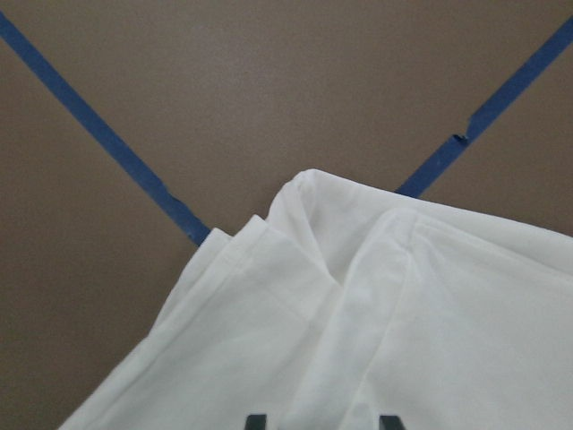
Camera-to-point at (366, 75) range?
8.7 inches
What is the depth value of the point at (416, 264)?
7.5 inches
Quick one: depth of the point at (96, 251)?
8.2 inches
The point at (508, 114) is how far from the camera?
8.3 inches
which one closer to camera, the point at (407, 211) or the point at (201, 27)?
the point at (407, 211)
